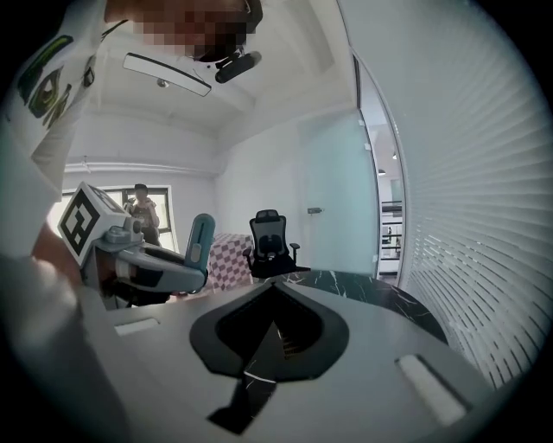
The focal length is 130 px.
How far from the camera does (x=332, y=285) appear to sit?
536 millimetres

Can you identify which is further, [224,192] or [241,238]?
[224,192]

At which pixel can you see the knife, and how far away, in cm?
(200,239), 14.7 cm

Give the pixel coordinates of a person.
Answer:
(143, 208)

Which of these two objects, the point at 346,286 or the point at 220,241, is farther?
the point at 220,241

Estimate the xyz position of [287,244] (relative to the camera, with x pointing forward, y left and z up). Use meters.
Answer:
(2.032, -0.160, -0.408)

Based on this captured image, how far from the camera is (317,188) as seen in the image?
1708 millimetres

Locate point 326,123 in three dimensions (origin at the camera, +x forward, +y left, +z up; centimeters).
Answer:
(152.7, -68.6, 133.5)

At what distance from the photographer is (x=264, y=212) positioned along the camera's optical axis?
1.818 m

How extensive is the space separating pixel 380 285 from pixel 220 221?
9.731 ft

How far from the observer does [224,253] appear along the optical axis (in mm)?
1373

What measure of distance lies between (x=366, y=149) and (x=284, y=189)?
125.9cm

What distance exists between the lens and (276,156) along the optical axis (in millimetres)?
1976

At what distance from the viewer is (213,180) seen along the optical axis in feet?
9.473

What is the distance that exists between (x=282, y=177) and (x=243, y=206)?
3.125ft

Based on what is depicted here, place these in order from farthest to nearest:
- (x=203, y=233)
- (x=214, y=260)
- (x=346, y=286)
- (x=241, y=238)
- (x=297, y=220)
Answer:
(x=297, y=220) → (x=241, y=238) → (x=214, y=260) → (x=346, y=286) → (x=203, y=233)

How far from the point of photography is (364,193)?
1425 mm

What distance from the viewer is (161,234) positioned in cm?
213.9

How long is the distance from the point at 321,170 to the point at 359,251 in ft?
3.907
